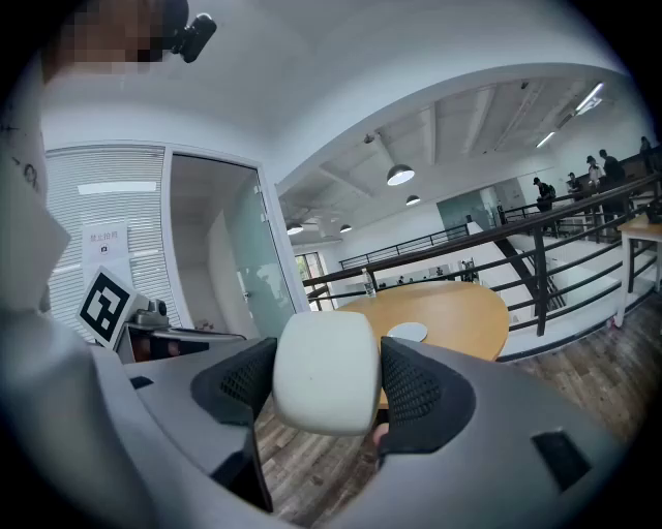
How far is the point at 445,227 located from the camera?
16.877 ft

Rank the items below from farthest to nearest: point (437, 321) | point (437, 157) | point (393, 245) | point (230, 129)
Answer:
point (393, 245) > point (437, 157) > point (230, 129) > point (437, 321)

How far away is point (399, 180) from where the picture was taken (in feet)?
8.285

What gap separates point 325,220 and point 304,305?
3731 millimetres

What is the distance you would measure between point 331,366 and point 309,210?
5615 mm

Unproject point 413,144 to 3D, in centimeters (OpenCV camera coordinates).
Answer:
(238.7, -336.3, 355.9)

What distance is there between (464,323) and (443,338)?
112 millimetres

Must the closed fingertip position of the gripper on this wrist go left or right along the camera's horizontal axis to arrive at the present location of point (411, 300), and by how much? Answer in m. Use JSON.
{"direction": "right", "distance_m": 0.476}

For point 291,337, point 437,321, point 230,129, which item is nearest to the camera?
point 291,337

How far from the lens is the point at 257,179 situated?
1533 mm

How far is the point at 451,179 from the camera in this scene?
451.1 centimetres

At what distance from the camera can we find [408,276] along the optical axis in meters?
6.003

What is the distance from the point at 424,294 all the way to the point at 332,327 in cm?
93.9

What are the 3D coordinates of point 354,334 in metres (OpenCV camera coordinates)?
(0.013, 0.039, 0.078)

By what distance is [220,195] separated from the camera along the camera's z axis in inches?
47.46

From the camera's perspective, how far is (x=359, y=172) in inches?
174.12

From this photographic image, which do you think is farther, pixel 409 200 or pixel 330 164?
pixel 409 200

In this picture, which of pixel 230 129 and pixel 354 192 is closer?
pixel 230 129

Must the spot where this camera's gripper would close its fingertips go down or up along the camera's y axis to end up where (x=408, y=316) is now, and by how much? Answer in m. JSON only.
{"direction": "down", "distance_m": 0.209}

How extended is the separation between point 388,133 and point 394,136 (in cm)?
27.1

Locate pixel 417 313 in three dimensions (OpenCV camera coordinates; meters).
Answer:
(0.408, 0.247, 0.657)

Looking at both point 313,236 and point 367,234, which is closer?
point 313,236

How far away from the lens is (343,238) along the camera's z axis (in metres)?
7.248

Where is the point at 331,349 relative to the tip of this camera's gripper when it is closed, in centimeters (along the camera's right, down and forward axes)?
(0.8, -0.9, -3.5)

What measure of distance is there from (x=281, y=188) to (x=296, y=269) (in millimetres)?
1009

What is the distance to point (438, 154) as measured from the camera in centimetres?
406.0

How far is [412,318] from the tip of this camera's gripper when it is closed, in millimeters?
679
